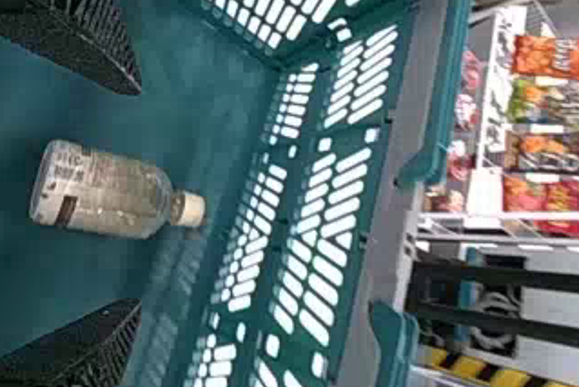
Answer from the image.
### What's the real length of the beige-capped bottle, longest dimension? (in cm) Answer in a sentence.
I'd put the beige-capped bottle at 14 cm.

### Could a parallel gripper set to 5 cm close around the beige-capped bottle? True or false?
False.

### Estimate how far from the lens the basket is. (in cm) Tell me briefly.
31 cm or so.

